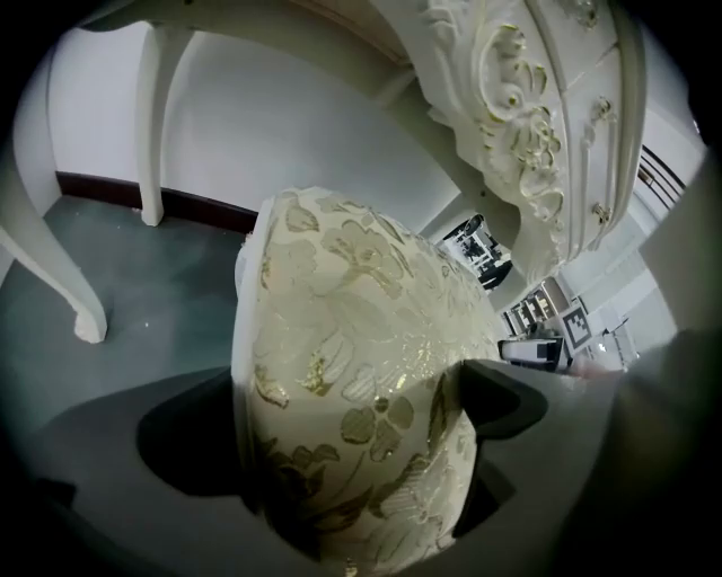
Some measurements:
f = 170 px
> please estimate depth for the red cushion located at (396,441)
no red cushion in this image
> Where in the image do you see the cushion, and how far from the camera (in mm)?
(349,382), 69 millimeters
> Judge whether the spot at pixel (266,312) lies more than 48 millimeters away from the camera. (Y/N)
Y
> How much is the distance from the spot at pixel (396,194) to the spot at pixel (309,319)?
about 585 millimeters
